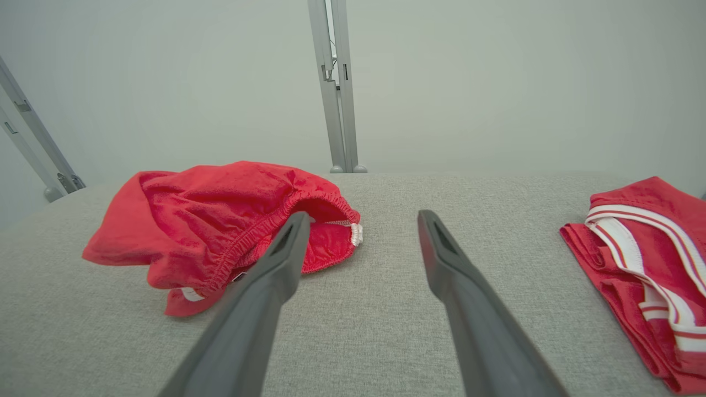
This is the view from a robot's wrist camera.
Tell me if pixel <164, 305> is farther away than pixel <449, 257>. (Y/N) Y
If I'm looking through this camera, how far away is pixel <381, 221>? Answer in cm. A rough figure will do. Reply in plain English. Relative to the camera, pixel <381, 221> sits at a depth of 33 centimetres.
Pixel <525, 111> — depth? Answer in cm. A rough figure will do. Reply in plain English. The distance between the lens and pixel <525, 111> is 63 centimetres.
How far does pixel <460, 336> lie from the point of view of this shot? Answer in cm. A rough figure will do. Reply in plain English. Pixel <460, 336> sits 7 centimetres from the camera.
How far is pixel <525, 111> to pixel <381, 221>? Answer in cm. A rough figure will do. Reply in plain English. In the real scene, pixel <525, 111> and pixel <381, 221> are separated by 53 centimetres, point to point.
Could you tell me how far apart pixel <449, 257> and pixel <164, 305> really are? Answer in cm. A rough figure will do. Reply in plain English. The estimated distance from pixel <164, 305> to pixel <449, 257> is 28 centimetres.
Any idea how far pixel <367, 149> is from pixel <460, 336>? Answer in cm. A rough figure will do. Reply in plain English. Between pixel <367, 149> and pixel <460, 336>, the distance is 69 centimetres.
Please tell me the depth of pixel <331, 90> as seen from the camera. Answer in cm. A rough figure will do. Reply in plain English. Measured from the camera, pixel <331, 90> is 67 centimetres away.
